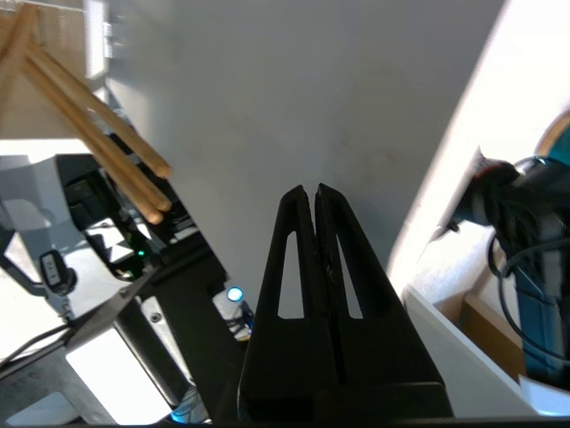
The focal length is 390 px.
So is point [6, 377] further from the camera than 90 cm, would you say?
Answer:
no
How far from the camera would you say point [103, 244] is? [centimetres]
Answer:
68.0 cm, roughly.
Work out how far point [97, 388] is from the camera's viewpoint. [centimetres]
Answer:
Roughly 38.7 cm from the viewpoint.
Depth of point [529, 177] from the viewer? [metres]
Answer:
It's roughly 0.377 m from the lens.
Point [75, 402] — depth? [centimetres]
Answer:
About 38.8 cm from the camera.
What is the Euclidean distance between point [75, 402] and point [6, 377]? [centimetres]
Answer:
Close to 6.9 cm.
